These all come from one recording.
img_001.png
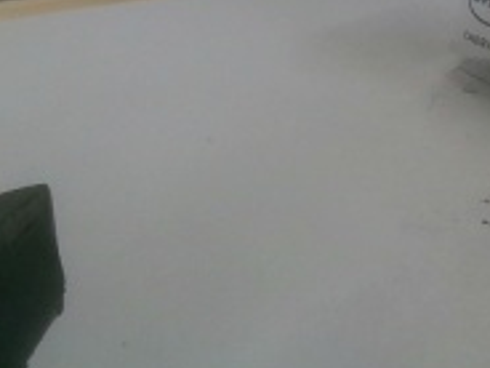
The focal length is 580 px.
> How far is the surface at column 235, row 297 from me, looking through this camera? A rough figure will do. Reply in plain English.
Looking through the camera, the surface at column 235, row 297 is about 7 inches away.
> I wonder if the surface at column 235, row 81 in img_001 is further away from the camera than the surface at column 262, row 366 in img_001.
Yes.
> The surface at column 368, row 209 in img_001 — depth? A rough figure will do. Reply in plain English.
The surface at column 368, row 209 in img_001 is at a depth of 9 inches.
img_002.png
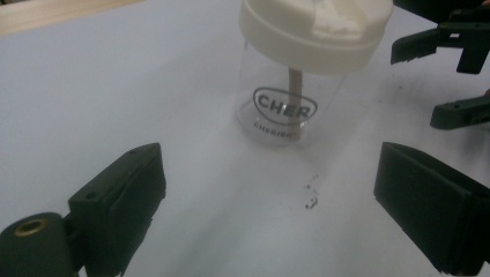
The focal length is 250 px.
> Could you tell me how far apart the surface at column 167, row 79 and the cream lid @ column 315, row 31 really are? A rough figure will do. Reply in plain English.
The surface at column 167, row 79 and the cream lid @ column 315, row 31 are 6 inches apart.
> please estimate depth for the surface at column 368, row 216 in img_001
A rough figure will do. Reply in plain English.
Along the camera's viewing axis, the surface at column 368, row 216 in img_001 is 9 inches out.
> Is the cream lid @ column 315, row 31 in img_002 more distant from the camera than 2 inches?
Yes.
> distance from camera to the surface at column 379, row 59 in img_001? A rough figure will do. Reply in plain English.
The distance between the lens and the surface at column 379, row 59 in img_001 is 15 inches.
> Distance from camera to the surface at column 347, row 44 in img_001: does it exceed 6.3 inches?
Yes.
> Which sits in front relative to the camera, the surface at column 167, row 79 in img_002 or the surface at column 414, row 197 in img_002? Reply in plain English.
In the comparison between the surface at column 167, row 79 in img_002 and the surface at column 414, row 197 in img_002, the closer to the camera is the surface at column 414, row 197 in img_002.
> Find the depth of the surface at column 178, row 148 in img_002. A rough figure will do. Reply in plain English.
The surface at column 178, row 148 in img_002 has a depth from the camera of 8 inches.
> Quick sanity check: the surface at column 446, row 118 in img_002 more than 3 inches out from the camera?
Yes.
